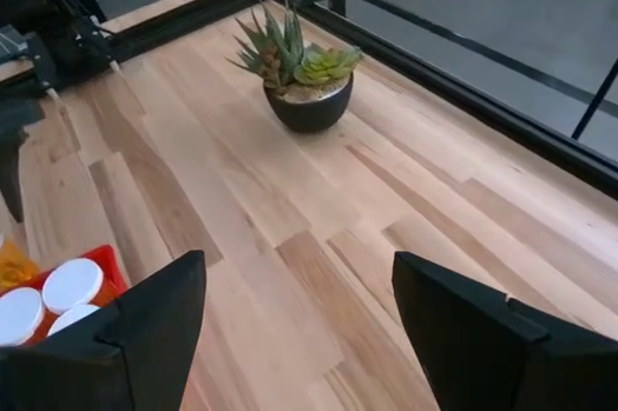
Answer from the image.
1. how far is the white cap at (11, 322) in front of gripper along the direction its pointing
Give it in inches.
5.3
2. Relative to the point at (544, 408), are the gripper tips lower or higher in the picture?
higher
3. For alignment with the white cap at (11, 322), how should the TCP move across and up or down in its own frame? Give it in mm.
202 to the left, 128 down
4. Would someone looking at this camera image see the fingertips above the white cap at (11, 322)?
yes
